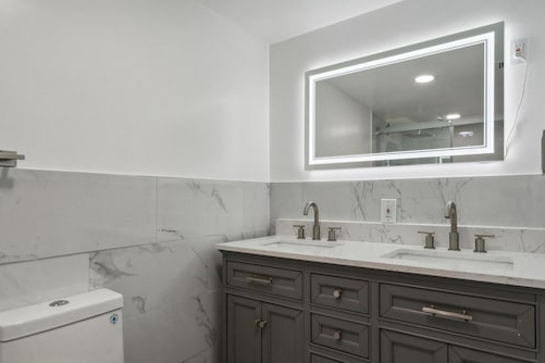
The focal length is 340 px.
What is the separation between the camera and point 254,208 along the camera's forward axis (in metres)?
2.31

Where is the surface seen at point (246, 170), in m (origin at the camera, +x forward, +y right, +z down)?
(2.30, -0.17, -0.07)

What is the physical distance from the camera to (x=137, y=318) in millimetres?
1594

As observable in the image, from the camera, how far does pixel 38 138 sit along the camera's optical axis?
52.6 inches

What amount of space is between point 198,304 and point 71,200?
888 millimetres

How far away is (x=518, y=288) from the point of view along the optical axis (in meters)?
1.08

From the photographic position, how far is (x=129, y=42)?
1.66 meters

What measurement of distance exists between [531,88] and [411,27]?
0.70m

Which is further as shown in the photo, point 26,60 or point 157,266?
point 157,266

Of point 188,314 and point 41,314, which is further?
point 188,314

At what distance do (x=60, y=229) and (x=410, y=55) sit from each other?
1947 millimetres

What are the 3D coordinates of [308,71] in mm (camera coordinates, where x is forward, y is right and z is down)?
(2350, 247, -749)

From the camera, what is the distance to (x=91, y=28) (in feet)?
4.99

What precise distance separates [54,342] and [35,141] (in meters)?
0.74

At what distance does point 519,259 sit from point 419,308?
54 cm

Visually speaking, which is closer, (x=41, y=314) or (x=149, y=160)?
(x=41, y=314)

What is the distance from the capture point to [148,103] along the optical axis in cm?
172

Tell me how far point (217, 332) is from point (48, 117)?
142 centimetres

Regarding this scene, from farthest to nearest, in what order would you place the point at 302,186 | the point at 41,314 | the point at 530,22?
1. the point at 302,186
2. the point at 530,22
3. the point at 41,314

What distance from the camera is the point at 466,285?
3.83 feet

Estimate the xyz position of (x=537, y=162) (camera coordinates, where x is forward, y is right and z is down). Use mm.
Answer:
(1569, 1244, -88)

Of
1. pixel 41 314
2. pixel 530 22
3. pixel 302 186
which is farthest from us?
pixel 302 186

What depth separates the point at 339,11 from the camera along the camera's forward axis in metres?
2.09
